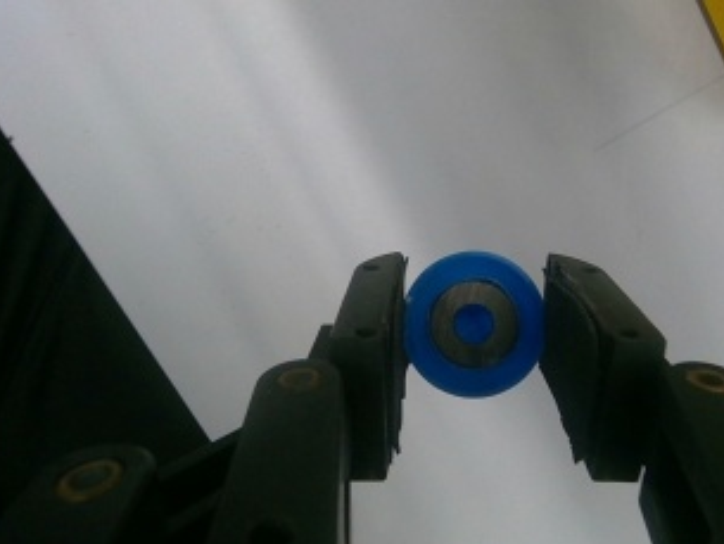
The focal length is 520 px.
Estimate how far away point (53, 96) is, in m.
0.208
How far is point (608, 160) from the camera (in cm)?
22.1
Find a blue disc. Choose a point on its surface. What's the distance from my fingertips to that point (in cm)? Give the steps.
Where the fingertips would meet: at (473, 324), depth ≈ 11.2 cm
Blue disc: at (478, 378), depth ≈ 8.8 cm
Ahead = object depth - fingertip depth = 8.8 - 11.2 = -2.4 cm
Right of the fingertips ≈ -0.1 cm
Down from the fingertips ≈ 0.8 cm
Total distance = √(ahead² + right² + down²) = √((-2.4)² + (-0.1)² + 0.8²) = 2.5 cm
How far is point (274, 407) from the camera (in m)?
0.067
